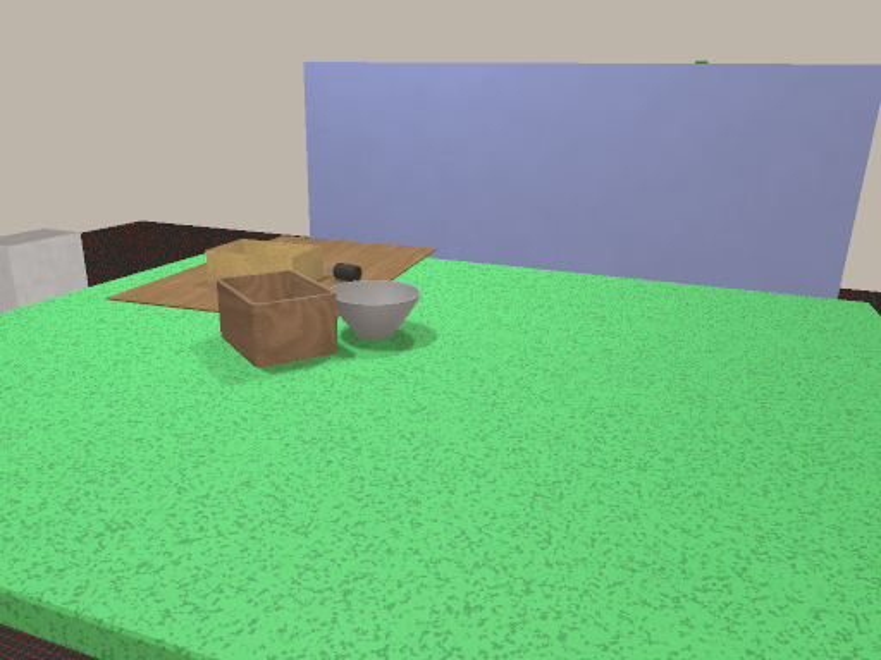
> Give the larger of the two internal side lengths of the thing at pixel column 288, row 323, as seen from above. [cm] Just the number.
12
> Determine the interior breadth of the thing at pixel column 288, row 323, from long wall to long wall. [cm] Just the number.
8
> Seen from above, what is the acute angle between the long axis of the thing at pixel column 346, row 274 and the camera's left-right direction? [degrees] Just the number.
30
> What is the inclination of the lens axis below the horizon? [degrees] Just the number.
19
